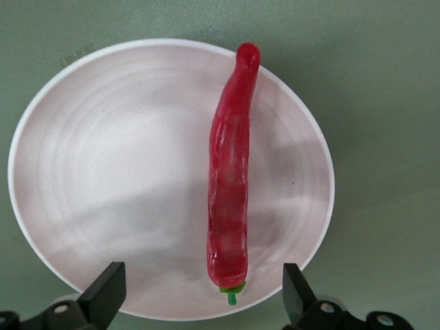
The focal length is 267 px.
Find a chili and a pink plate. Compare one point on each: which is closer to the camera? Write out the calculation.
Chili: at (231, 172), depth ≈ 15.3 cm
Pink plate: at (104, 172), depth ≈ 17.9 cm
Depths: 15.3 < 17.9
Closer to the camera: chili
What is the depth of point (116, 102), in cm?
16.0
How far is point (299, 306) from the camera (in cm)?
11.7
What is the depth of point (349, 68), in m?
0.163
